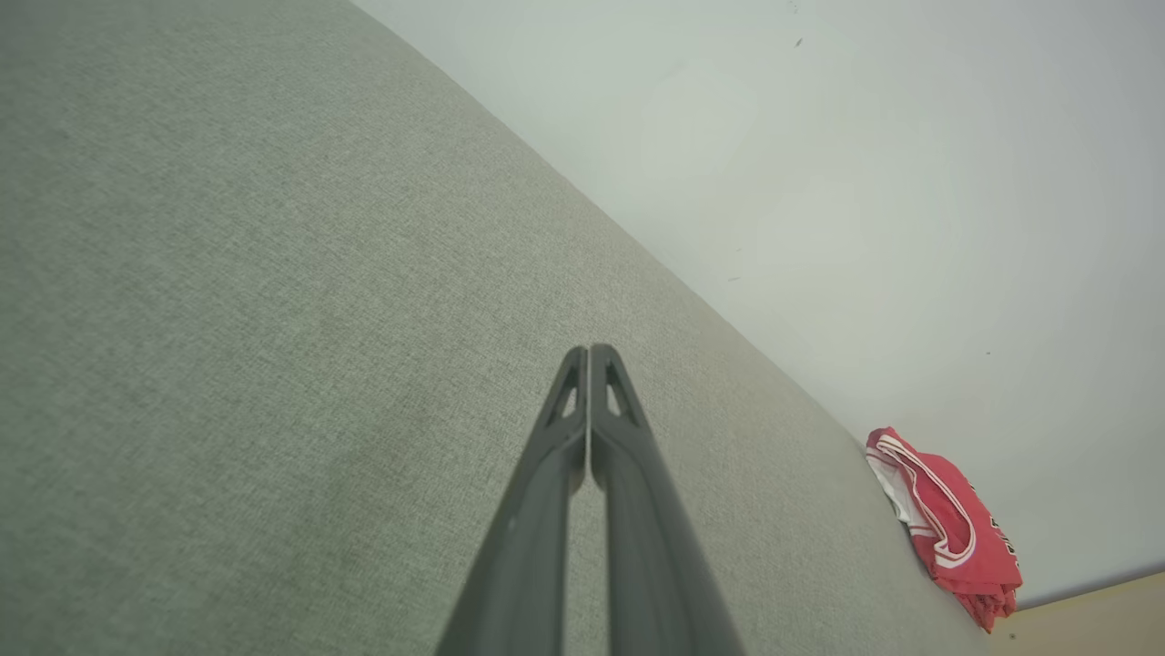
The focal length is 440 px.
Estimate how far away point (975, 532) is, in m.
0.49
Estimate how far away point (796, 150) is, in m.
0.55
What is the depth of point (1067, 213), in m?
0.55
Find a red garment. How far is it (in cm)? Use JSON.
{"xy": [965, 549], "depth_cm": 46.5}
